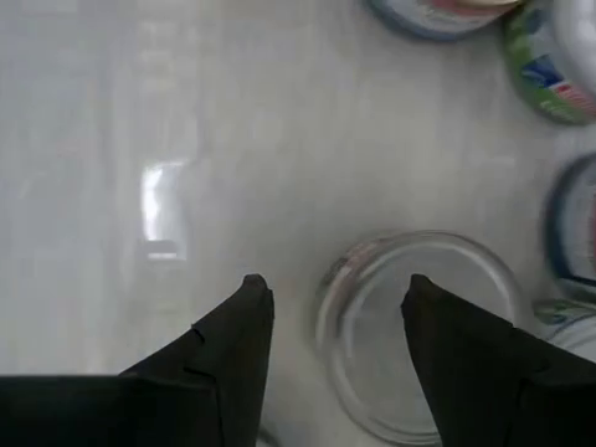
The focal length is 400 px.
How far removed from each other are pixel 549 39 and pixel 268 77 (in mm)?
118

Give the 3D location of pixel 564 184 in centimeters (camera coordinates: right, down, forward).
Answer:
(13.0, -1.9, 19.4)

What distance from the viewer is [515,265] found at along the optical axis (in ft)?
0.646

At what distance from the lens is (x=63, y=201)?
0.164 m

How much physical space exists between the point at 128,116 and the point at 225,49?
0.050 metres

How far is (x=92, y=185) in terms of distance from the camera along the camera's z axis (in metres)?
0.166

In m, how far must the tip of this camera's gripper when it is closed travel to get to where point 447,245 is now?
0.059

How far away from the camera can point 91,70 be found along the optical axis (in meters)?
0.165

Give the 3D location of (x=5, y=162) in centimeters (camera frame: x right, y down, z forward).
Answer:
(-11.7, -2.5, 16.0)

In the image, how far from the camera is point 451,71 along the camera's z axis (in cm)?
19.0

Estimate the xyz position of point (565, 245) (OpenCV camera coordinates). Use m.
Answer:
(0.123, 0.010, 0.183)

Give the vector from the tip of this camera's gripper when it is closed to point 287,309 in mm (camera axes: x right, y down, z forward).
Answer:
(-15, 18, 70)

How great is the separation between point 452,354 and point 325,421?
12.6 cm

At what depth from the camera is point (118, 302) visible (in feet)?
0.551

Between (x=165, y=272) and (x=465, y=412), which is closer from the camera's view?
(x=465, y=412)

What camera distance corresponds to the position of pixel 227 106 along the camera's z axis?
17.4 cm

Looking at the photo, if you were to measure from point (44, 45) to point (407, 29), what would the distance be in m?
0.154

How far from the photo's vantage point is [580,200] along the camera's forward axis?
0.179 m

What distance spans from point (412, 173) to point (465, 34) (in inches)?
2.60

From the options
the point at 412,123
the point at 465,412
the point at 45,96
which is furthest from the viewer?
the point at 412,123

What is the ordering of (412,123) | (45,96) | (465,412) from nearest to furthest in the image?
(465,412), (45,96), (412,123)

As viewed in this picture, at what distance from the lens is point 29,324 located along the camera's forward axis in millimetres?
162

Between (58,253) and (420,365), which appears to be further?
(58,253)

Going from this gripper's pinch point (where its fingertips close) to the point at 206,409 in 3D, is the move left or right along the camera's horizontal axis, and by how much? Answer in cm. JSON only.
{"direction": "left", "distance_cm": 2.3}

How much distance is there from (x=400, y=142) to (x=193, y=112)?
0.309ft

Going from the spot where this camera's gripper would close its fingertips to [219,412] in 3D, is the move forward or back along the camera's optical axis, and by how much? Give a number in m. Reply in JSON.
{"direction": "back", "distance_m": 0.050}
